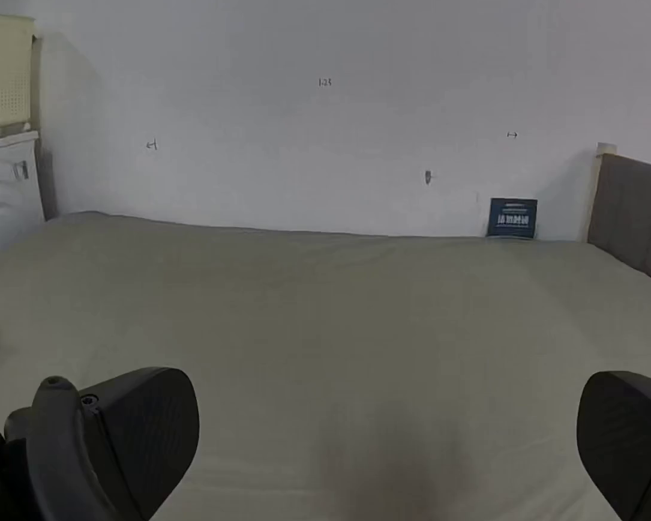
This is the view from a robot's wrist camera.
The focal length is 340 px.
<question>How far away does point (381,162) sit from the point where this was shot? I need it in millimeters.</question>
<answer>About 1015 millimeters.</answer>
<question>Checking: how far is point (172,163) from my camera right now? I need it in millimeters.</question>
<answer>About 1113 millimeters.</answer>
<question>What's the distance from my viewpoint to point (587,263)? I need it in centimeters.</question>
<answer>About 73.7 centimeters.</answer>
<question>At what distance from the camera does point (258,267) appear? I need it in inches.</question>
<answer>About 33.3 inches.</answer>
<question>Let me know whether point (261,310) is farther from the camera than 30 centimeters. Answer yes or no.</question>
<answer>Yes.</answer>
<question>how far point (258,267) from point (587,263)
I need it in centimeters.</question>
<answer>About 87.2 centimeters.</answer>
